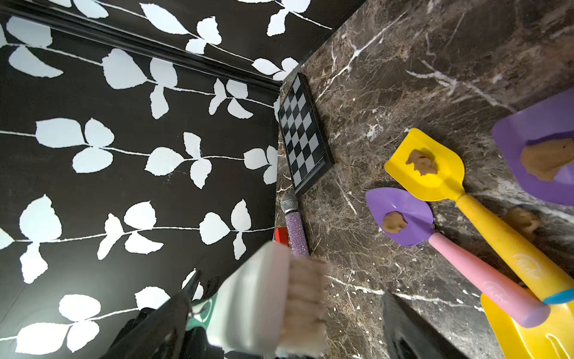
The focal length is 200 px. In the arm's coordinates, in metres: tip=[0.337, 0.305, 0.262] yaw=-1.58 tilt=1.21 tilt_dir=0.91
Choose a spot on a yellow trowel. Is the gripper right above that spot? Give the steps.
Yellow trowel: at (517, 257)
Spot straight below the gripper: (498, 259)
Error right in the image: about 0.014 m
Error up in the image: about 0.005 m
Image right, in the arm's axes = (cos(yaw), sin(yaw)) = (cos(-1.58), sin(-1.58)) = (-0.009, -1.000)
Image up, in the arm's axes = (-sin(yaw), cos(yaw)) = (1.000, -0.009)
Move = error right * image right + error up * image up = 0.014 * (-0.009, -1.000) + 0.005 * (1.000, -0.009) = (0.005, -0.014) m
Goal = tip + move = (0.337, 0.305) + (0.005, -0.014) = (0.342, 0.291) m
Distance to move = sqrt(0.005^2 + (-0.014)^2) = 0.015 m
Lined up (within 0.02 m)? 0.015 < 0.02, so yes
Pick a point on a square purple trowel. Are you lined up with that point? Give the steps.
Square purple trowel: at (517, 132)
Spot straight below the gripper: (498, 259)
Error right in the image: about 0.021 m
Error up in the image: about 0.110 m
Image right, in the arm's axes = (cos(yaw), sin(yaw)) = (cos(-1.58), sin(-1.58)) = (-0.009, -1.000)
Image up, in the arm's axes = (-sin(yaw), cos(yaw)) = (1.000, -0.009)
Move = error right * image right + error up * image up = 0.021 * (-0.009, -1.000) + 0.110 * (1.000, -0.009) = (0.110, -0.022) m
Goal = tip + move = (0.337, 0.305) + (0.110, -0.022) = (0.447, 0.283) m
Distance to move = sqrt(0.110^2 + (-0.022)^2) = 0.112 m
Lined up (within 0.02 m)? 0.112 >= 0.02, so no
